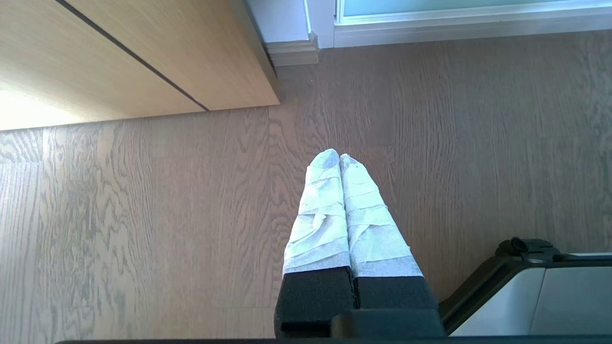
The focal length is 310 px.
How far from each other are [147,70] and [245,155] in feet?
0.86

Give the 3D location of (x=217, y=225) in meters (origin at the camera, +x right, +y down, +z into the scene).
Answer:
(-0.191, 0.106, 0.663)

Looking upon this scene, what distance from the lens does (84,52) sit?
402 mm

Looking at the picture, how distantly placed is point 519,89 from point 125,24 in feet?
2.37

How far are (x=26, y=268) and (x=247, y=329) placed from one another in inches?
20.80

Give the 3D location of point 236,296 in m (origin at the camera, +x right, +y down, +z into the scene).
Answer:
(-0.149, 0.253, 0.651)

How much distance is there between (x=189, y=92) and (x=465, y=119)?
1.841 ft

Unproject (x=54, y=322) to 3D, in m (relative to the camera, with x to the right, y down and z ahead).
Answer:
(-0.559, 0.324, 0.680)

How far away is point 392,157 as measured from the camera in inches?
26.08

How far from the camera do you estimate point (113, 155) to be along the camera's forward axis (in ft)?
2.25

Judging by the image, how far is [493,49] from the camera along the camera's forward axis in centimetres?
66.3

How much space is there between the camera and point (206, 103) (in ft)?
2.05

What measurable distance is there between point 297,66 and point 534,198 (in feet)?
1.88

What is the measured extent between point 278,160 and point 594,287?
55.4 cm

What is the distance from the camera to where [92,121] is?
2.234 feet

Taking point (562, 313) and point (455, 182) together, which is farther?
point (455, 182)

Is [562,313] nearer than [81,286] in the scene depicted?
Yes

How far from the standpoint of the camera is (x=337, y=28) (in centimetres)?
62.5

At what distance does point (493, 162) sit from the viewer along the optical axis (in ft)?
2.12

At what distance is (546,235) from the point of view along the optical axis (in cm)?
63.0

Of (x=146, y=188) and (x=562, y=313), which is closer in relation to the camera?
(x=562, y=313)
